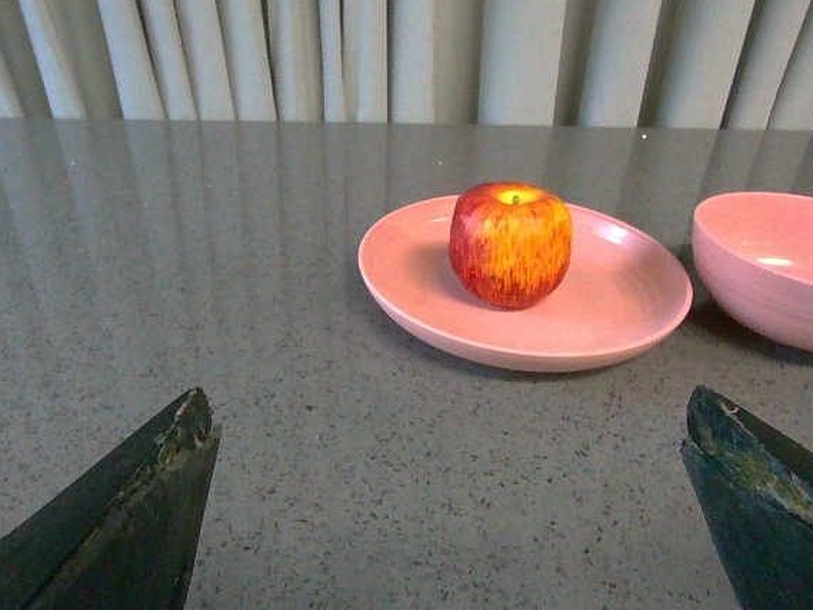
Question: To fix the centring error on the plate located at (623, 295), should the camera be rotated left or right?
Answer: Right.

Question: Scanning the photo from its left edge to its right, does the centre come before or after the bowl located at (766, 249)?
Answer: Before.

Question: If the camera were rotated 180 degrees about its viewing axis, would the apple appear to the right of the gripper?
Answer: No.

